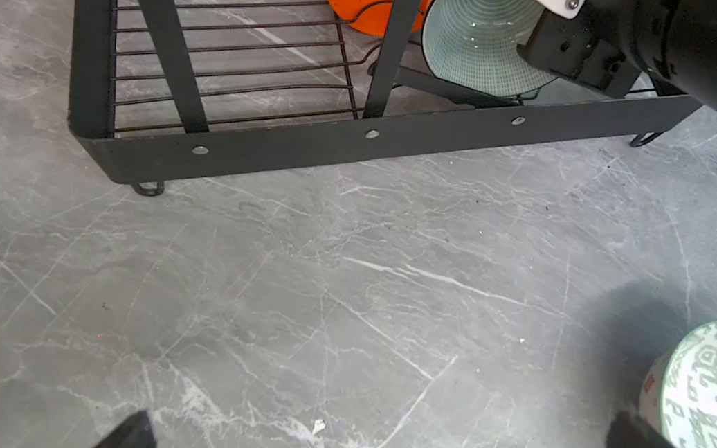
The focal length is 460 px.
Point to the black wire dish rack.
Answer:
[384, 141]

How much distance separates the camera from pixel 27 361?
26.7 cm

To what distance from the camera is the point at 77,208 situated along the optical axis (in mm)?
293

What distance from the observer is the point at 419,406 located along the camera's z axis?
28.6 cm

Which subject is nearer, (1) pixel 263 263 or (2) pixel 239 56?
(1) pixel 263 263

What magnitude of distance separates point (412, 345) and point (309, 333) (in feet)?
0.210

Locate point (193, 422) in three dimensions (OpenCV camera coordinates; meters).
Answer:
(-0.088, 0.098, 0.269)

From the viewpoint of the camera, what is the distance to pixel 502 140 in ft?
0.994

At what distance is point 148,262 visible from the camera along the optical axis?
289mm

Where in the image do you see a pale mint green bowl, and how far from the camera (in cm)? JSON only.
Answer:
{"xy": [477, 32], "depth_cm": 27.0}

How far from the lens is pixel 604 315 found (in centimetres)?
31.9

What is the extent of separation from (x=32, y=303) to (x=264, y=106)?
0.569 feet

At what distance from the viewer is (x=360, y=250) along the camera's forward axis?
0.309m

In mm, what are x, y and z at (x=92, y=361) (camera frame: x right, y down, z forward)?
(-144, 68, 271)

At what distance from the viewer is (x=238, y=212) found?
30.5cm

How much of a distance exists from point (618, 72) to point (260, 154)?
0.196 meters

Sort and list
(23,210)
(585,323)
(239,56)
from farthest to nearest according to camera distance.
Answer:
(239,56), (585,323), (23,210)

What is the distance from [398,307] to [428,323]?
0.83 inches

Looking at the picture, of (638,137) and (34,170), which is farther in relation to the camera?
(638,137)
